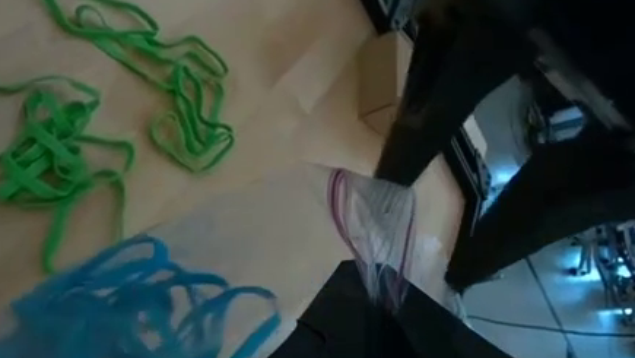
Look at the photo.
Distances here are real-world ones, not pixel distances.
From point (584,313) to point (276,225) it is 431.5 cm.
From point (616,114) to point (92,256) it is 26.0 cm.
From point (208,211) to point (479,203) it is 50.9 cm.
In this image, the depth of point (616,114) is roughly 14.6 cm.
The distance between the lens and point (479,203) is 73.0 cm.
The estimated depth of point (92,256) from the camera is 26.8 cm.
